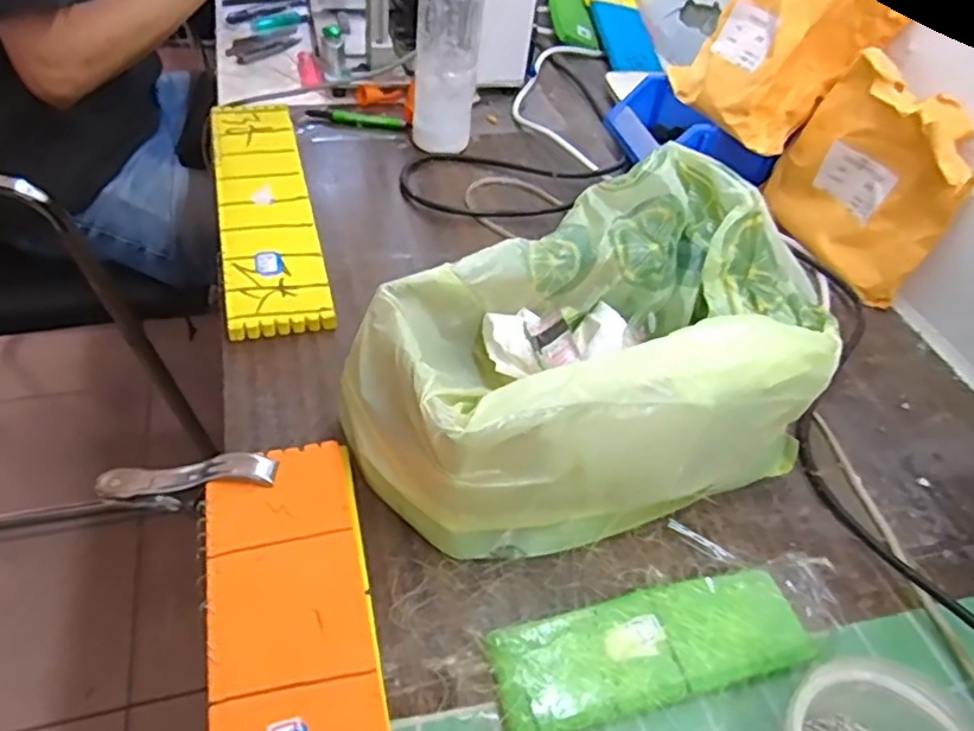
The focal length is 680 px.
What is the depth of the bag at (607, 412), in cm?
45.2
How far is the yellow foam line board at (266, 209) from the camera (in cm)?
63.3
